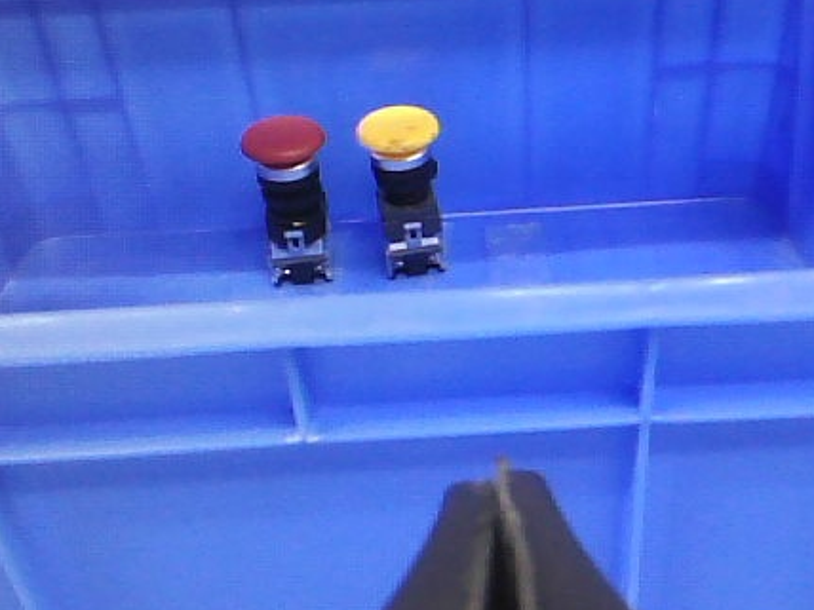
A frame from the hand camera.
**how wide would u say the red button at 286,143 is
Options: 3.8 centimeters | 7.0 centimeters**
3.8 centimeters

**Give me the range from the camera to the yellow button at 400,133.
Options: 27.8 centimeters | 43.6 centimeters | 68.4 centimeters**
43.6 centimeters

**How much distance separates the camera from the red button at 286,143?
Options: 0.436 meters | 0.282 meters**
0.436 meters

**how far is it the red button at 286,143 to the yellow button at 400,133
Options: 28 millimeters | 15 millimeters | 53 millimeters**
53 millimeters

